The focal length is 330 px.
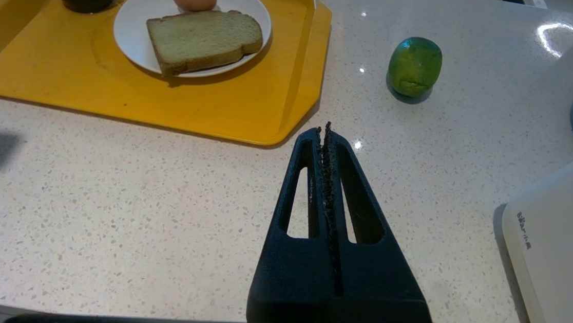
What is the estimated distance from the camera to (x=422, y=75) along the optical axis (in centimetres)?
36.7

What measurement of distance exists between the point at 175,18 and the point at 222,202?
23.9cm

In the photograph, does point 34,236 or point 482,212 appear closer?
point 34,236

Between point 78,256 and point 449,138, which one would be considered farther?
point 449,138

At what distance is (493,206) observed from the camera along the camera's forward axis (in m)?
0.34

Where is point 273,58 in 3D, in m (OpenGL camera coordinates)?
(-0.016, 0.131, -0.417)

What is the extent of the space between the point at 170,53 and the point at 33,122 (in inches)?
6.17

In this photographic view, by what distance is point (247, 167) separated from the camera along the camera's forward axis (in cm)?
33.3

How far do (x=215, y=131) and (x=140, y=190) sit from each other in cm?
9.2

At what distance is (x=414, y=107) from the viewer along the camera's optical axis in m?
0.40

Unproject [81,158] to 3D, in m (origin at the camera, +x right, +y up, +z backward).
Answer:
(-0.201, 0.003, -0.324)

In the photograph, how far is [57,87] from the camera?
365 millimetres

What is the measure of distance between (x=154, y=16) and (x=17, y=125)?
0.669 ft

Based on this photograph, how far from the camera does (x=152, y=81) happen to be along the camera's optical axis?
381mm

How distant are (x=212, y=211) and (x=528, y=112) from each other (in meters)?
0.41

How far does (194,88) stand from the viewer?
1.248ft

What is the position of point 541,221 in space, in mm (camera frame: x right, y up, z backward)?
(205, -48, -261)

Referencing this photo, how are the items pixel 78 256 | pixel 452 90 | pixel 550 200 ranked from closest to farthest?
pixel 550 200, pixel 78 256, pixel 452 90

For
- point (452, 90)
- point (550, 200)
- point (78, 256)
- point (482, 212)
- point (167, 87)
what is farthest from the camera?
point (452, 90)

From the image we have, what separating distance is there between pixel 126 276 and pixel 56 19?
14.11 inches

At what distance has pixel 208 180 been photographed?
1.059 feet

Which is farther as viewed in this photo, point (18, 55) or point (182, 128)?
point (18, 55)

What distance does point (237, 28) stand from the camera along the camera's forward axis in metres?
0.40
